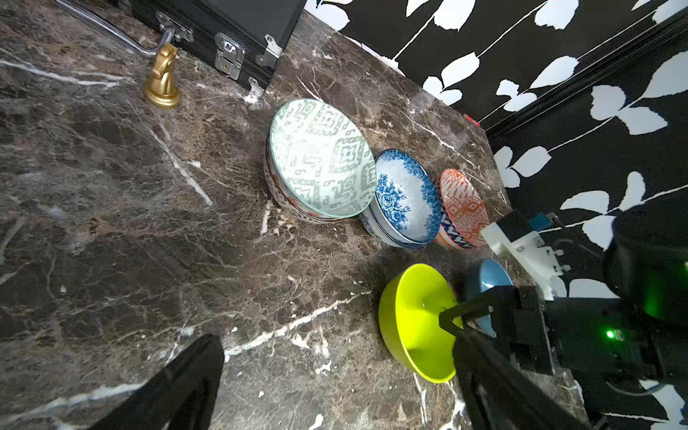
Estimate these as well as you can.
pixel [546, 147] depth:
681 millimeters
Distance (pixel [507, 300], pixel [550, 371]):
53 millimeters
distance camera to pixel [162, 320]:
181 millimeters
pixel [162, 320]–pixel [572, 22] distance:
855 millimeters
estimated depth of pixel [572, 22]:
520 millimeters
